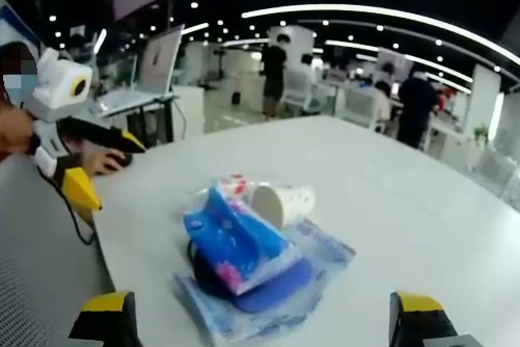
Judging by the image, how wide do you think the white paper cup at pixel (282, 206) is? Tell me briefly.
5.8 centimeters wide.
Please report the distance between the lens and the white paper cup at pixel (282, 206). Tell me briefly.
Estimated at 29.9 centimeters.
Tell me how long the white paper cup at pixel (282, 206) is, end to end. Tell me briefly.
around 9.7 centimeters
